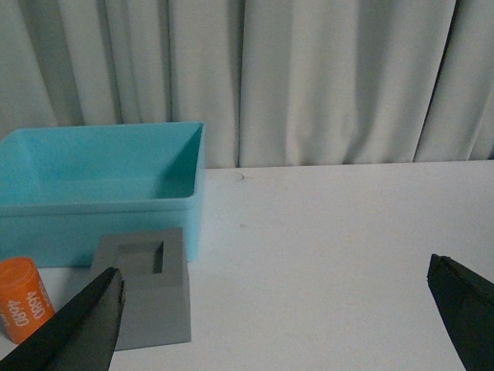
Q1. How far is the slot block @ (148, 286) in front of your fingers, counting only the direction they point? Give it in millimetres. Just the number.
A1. 180

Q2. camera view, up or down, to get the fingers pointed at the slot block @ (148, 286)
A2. down

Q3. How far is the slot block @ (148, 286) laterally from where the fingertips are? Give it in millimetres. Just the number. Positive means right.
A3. -83

